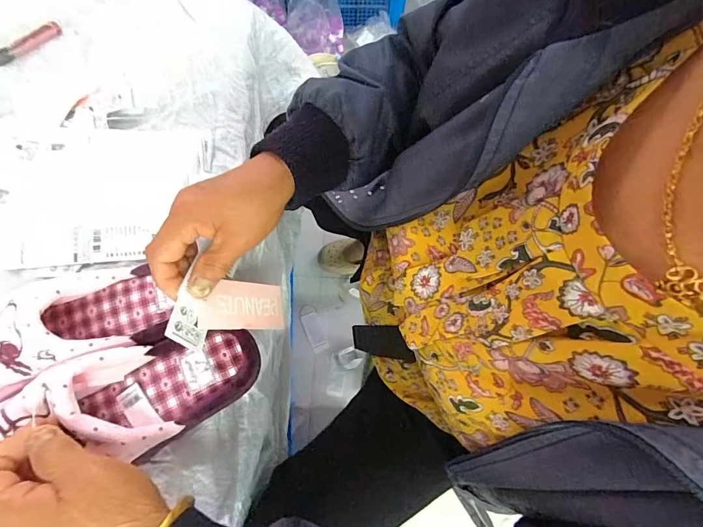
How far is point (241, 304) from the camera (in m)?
0.346
